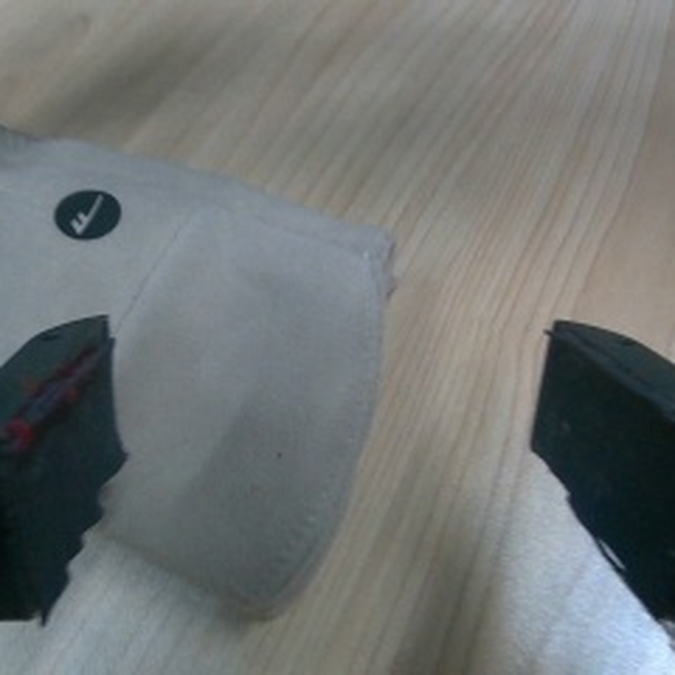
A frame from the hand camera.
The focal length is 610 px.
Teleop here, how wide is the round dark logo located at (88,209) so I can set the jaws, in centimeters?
1.8 centimeters
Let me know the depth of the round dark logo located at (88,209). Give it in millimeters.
Around 169 millimeters.
